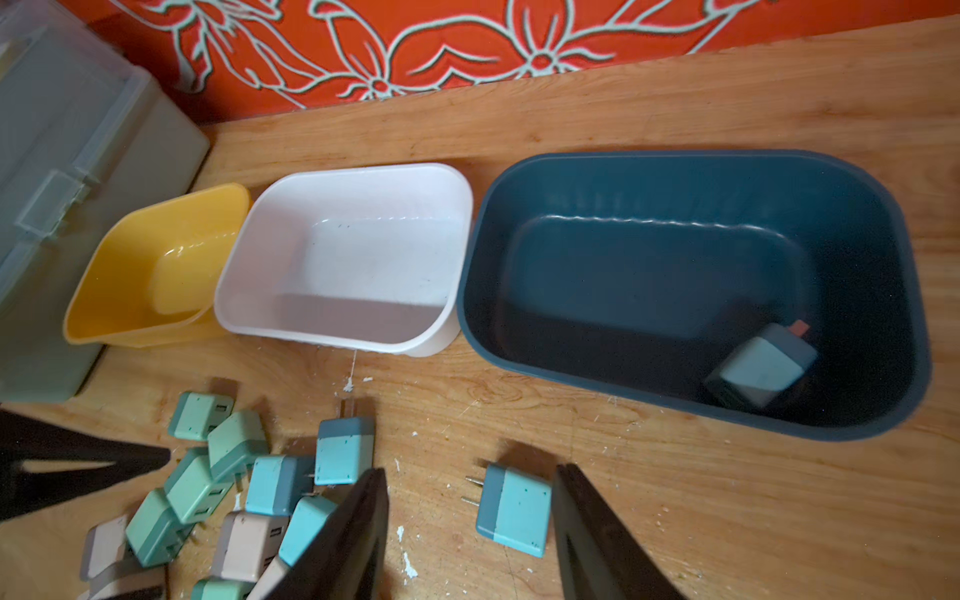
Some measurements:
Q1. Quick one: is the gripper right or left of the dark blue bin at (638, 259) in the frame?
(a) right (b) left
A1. (b)

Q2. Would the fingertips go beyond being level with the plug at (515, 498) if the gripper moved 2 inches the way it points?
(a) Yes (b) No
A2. (b)

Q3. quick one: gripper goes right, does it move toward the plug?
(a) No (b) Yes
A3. (b)

